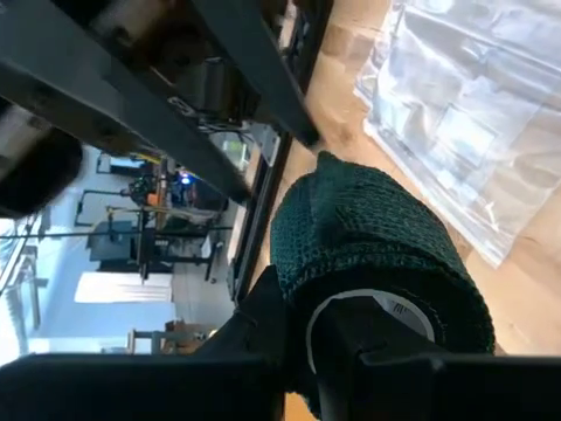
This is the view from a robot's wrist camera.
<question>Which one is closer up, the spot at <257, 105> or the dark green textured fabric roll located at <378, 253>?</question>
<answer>The dark green textured fabric roll located at <378, 253></answer>
